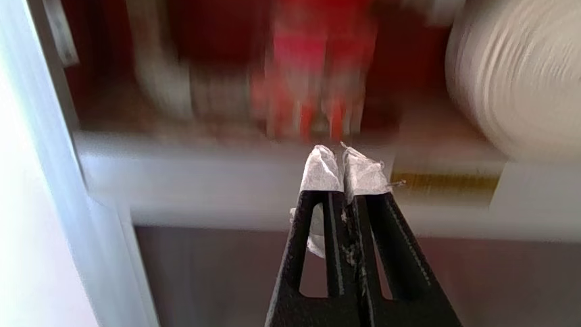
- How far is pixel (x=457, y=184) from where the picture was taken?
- about 35.6cm
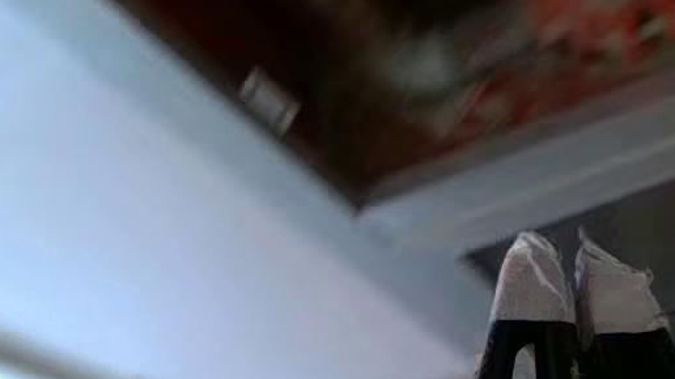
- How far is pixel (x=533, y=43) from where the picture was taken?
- about 51.0cm
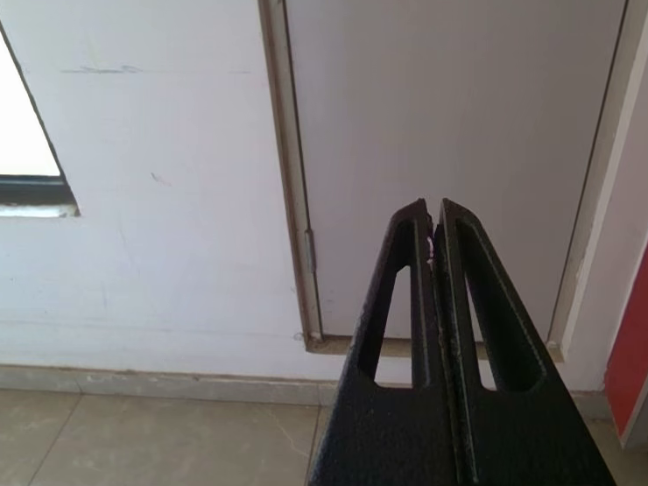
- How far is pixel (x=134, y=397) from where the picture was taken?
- about 147.8cm
